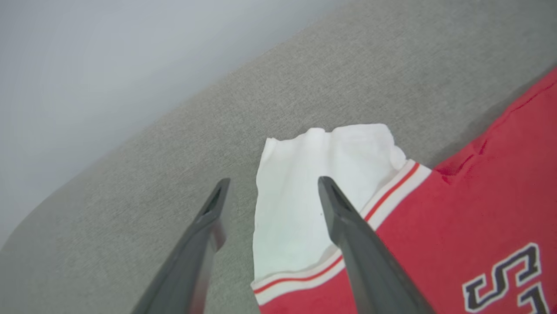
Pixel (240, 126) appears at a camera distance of two hundred sixteen millimetres.
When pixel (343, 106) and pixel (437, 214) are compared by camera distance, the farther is pixel (343, 106).
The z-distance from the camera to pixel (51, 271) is two hundred eight millimetres.
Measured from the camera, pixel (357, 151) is one hundred eighty-two millimetres away.
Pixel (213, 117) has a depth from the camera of two hundred twenty-five millimetres.
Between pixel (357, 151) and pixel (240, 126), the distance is one hundred fourteen millimetres.
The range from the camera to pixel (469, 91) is one hundred ninety millimetres.
